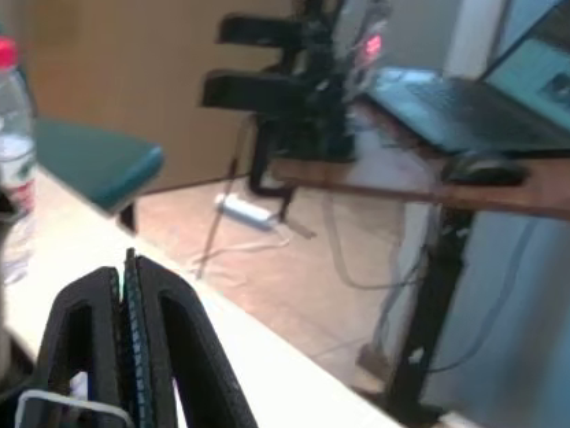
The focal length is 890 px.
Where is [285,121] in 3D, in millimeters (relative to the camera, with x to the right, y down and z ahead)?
(-7, -126, 1276)

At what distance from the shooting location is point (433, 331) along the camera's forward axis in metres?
1.46

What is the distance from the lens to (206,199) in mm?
2875

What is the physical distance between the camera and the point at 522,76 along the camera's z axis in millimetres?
1522

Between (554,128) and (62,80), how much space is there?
1531 millimetres

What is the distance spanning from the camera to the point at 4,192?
51.2 centimetres

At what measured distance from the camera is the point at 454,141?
131.2 centimetres

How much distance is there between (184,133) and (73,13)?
0.60 metres

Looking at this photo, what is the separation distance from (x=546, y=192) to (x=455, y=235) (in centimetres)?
21.0

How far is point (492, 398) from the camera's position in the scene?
1801 mm

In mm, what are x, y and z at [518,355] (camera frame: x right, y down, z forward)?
(411, 264, 1748)

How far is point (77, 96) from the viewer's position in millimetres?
2574

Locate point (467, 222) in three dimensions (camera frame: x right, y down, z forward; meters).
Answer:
(0.257, 0.017, 1.424)

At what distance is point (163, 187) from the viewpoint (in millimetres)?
2930

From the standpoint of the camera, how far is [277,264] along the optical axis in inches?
99.50

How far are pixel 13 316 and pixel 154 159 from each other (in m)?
1.02

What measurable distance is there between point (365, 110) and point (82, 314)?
1360mm
